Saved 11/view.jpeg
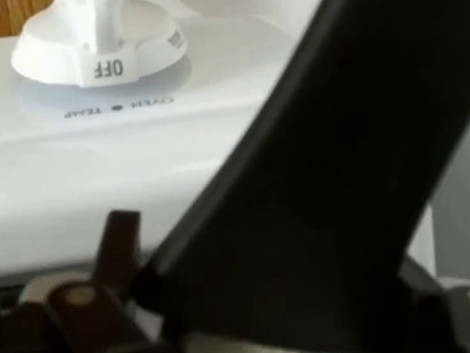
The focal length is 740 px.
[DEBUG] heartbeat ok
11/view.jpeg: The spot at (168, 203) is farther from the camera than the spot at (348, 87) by 0.097 metres.
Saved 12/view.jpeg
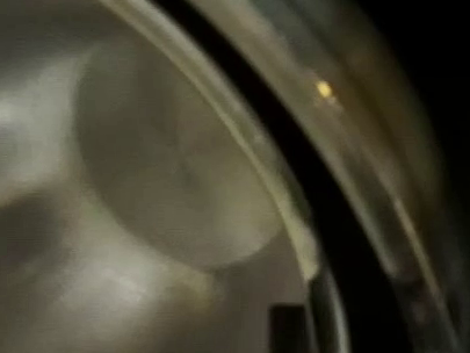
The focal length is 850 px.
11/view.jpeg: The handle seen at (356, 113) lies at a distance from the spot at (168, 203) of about 0.103 metres.
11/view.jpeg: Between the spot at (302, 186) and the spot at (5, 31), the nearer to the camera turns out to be the spot at (302, 186).
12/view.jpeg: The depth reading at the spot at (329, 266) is 0.151 metres.
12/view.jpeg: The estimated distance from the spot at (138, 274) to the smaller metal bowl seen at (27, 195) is 0.041 metres.
